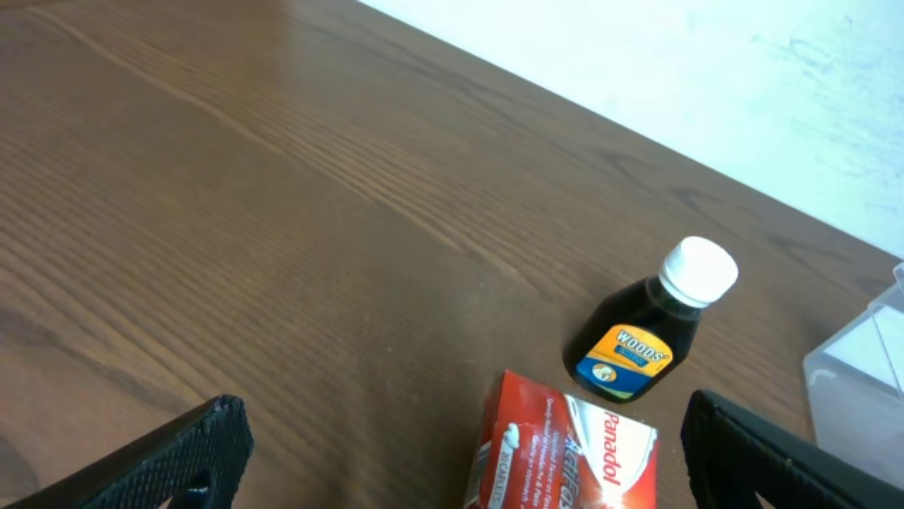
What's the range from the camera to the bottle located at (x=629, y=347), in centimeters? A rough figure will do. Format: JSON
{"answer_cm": 25}

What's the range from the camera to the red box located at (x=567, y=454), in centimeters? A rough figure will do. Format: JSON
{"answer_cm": 21}

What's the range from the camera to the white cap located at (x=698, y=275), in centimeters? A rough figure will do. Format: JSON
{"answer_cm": 21}

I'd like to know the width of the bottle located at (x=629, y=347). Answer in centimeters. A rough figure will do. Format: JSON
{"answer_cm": 5}

